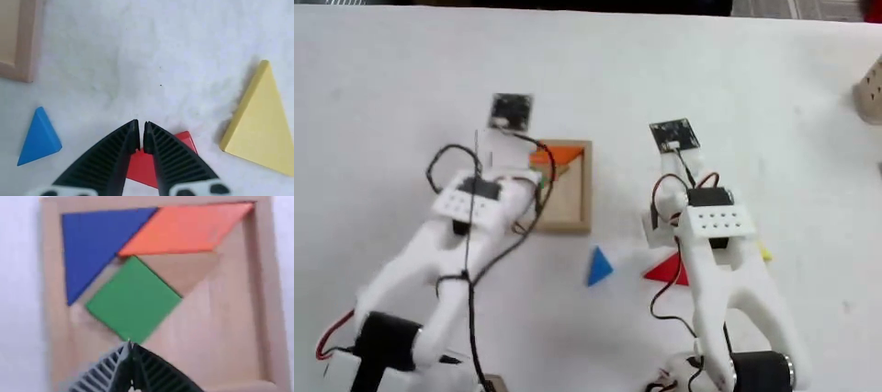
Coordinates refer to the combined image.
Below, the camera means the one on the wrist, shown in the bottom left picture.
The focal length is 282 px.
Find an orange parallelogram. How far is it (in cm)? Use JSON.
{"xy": [188, 228], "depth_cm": 13.9}
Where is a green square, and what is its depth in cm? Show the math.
Location: (132, 298)
Opposite edges: (109, 328), (157, 276)
Apparent size = √((157 − 109)² + (328 − 276)²) = 71 px
True size ≈ 3.5 cm
Distance = focal length × true size / apparent size = 282 × 3.5 / 71 = 13.9 cm
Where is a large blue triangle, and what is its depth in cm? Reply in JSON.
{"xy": [95, 239], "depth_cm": 13.7}
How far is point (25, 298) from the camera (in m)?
0.144
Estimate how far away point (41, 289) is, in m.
0.144
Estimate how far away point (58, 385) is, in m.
0.140
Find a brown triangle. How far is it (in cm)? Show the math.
Location: (182, 267)
Opposite edges: (179, 254), (181, 294)
Apparent size = √((181 − 179)² + (294 − 254)²) = 40 px
True size ≈ 2.0 cm
Distance = focal length × true size / apparent size = 282 × 2.0 / 40 = 14.1 cm
